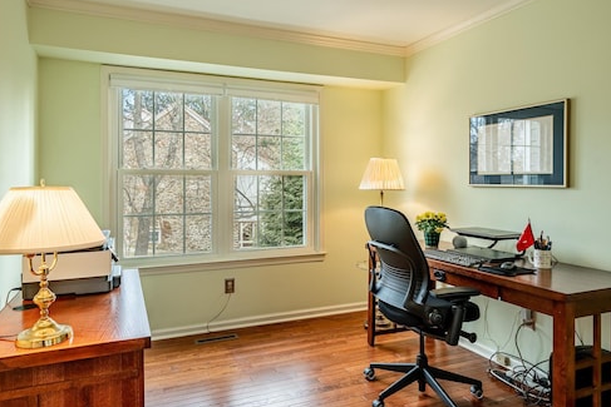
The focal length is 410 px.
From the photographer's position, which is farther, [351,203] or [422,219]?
[351,203]

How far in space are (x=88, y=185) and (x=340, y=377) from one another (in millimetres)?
2199

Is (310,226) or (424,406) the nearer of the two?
(424,406)

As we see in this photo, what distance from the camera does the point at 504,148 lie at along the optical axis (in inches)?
109

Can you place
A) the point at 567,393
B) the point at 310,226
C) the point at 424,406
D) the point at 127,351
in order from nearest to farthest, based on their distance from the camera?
the point at 127,351, the point at 567,393, the point at 424,406, the point at 310,226

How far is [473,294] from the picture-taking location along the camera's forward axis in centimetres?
222

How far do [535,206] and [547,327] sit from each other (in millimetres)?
733

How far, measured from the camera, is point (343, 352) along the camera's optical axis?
3003mm

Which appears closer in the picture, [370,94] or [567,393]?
[567,393]

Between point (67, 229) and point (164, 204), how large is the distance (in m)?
2.07

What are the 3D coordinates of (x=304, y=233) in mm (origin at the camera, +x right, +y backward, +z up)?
(-15, -3776, -270)

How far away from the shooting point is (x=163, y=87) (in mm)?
3140

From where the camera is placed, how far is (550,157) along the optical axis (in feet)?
8.22

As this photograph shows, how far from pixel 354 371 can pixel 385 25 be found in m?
2.49

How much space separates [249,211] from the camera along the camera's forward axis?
3.54 metres

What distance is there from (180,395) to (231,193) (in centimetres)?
158

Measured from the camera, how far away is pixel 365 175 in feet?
11.3

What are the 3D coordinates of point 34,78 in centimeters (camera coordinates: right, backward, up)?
(-180, -265, 83)

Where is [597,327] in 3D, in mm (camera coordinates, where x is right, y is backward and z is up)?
(1357, -2004, -575)

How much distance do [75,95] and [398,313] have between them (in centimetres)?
264

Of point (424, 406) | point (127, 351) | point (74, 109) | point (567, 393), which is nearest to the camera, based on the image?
point (127, 351)

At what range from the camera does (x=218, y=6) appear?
2.73 m

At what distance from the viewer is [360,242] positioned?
3.96 metres
